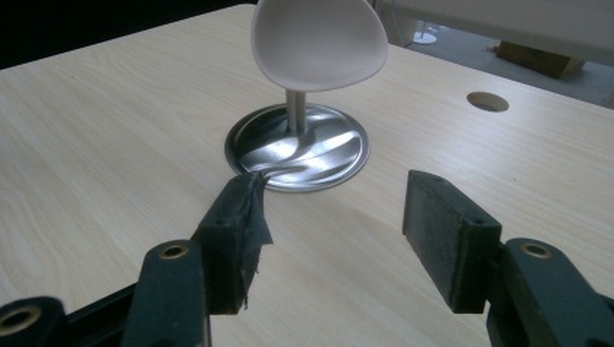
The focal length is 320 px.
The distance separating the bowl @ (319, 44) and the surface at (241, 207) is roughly 19 cm.
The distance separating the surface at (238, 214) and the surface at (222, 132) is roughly 28 cm.
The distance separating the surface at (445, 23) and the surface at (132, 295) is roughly 171 cm.
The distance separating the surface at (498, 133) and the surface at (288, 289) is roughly 29 cm.
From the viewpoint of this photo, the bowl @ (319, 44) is 23 cm away.
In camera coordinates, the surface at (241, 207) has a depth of 8 cm.
